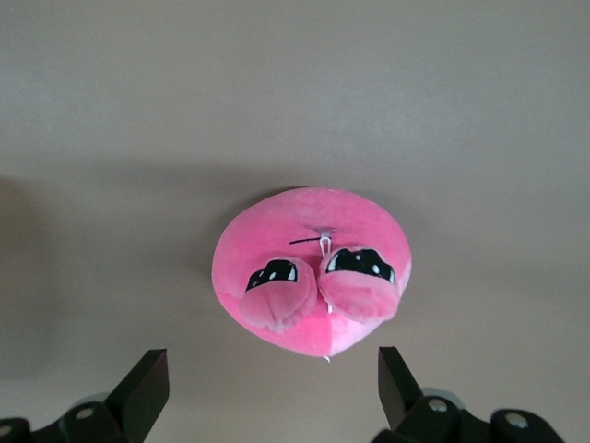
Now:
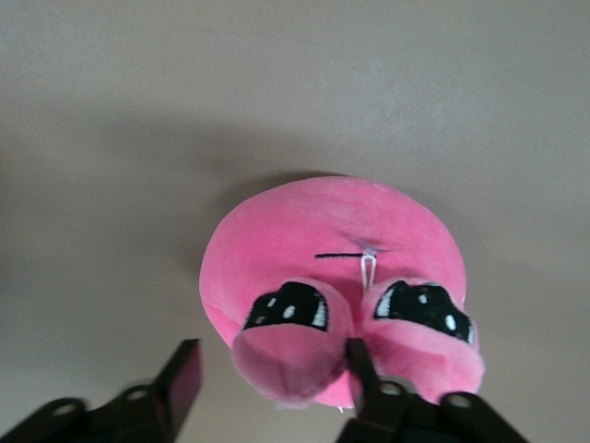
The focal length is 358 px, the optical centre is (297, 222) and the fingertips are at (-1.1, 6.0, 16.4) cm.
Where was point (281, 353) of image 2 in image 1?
[269, 298]
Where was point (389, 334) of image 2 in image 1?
[335, 280]
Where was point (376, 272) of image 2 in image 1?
[331, 248]
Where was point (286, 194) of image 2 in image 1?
[266, 205]
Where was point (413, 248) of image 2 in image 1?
[359, 230]
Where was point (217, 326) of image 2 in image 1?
[227, 307]
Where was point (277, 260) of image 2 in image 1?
[264, 250]
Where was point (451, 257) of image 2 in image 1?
[391, 234]
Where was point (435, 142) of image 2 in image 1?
[378, 152]
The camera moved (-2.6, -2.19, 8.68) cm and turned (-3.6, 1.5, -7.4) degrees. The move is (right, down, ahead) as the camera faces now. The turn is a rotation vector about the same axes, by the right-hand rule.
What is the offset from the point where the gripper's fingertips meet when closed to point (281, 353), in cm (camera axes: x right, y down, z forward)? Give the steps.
In image 1: (269, 298)
Lens distortion: small
Without the rotation = (269, 298) rotated by (3.6, -1.5, 7.4) degrees = (252, 270)
Parallax in y = 270 - 353 = -83 px
Pixels from centre = 270 - 222 = 48 px
Depth = (focal length · move down - pixels from centre · move ahead) / parallax = (358 · (-2.19) - 48 · 8.68) / (-83) = (-784.02 - 416.64) / (-83) = -1200.66 / (-83) = 14.5 cm
Right of the camera = (x - centre x) · depth / focal length = (281 - 297) · 14.5 / 358 = -0.6 cm
Down from the camera = (y - centre y) · depth / focal length = (353 - 222) · 14.5 / 358 = 5.3 cm
Offset = (right, down, depth) - fingertips = (-0.6, 5.3, 14.5) - (-1.1, 6.0, 16.4) = (0.5, -0.7, -1.9) cm
Would the fingertips close on that exact spot? yes
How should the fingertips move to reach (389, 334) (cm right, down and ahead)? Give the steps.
In image 1: (335, 280)
Lens distortion: small
Without the rotation = (335, 280) rotated by (3.6, -1.5, 7.4) degrees = (319, 261)
Parallax in y = 261 - 334 = -73 px
Pixels from centre = 261 - 222 = 39 px
Depth = (focal length · move down - pixels from centre · move ahead) / parallax = (358 · (-2.19) - 39 · 8.68) / (-73) = (-784.02 - 338.52) / (-73) = -1122.54 / (-73) = 15.4 cm
Right of the camera = (x - centre x) · depth / focal length = (389 - 297) · 15.4 / 358 = 4.0 cm
Down from the camera = (y - centre y) · depth / focal length = (334 - 222) · 15.4 / 358 = 4.8 cm
Offset = (right, down, depth) - fingertips = (4.0, 4.8, 15.4) - (-1.1, 6.0, 16.4) = (5.1, -1.2, -1.0) cm
Would the fingertips close on that exact spot? no
